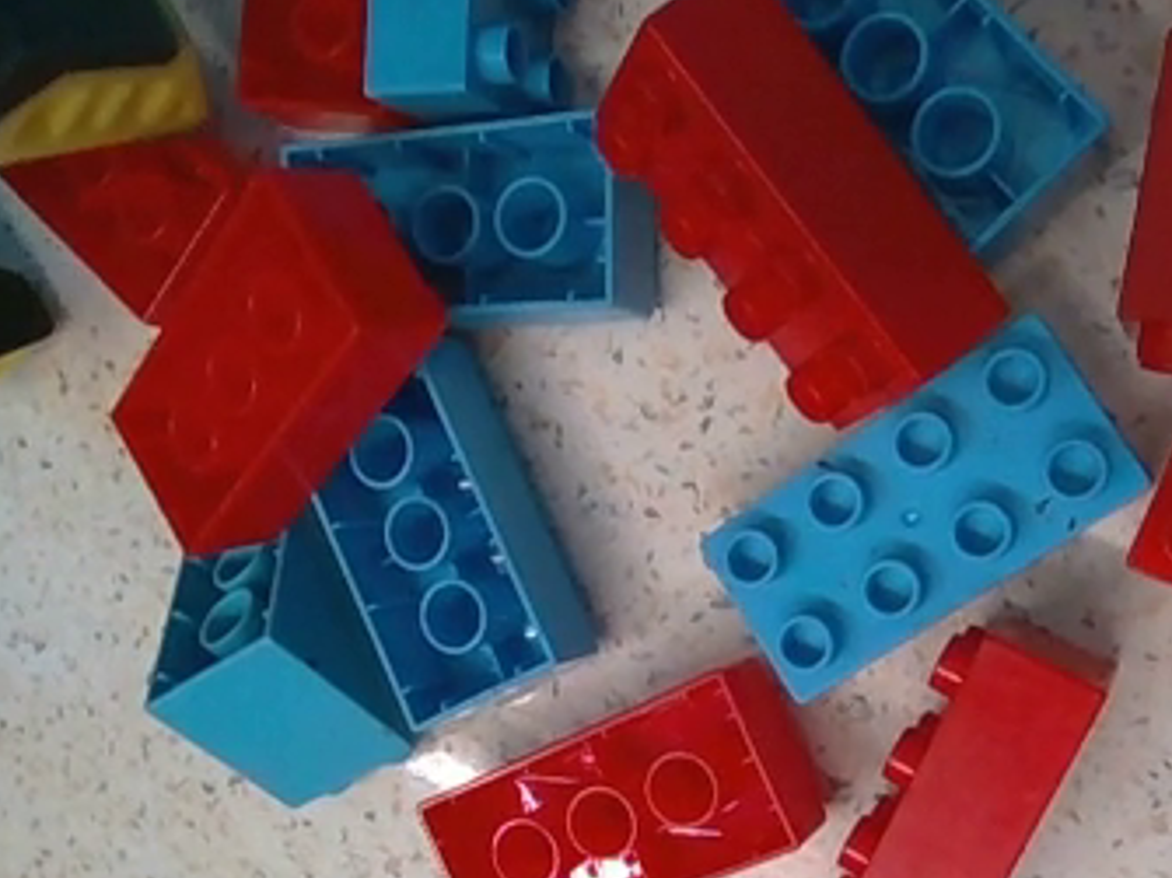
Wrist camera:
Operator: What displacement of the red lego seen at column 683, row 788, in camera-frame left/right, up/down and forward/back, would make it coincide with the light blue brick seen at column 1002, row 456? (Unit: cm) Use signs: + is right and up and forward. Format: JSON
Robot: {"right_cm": 5, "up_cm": 5, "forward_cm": -2}
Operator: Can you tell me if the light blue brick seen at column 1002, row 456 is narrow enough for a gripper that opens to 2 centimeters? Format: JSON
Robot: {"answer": false}
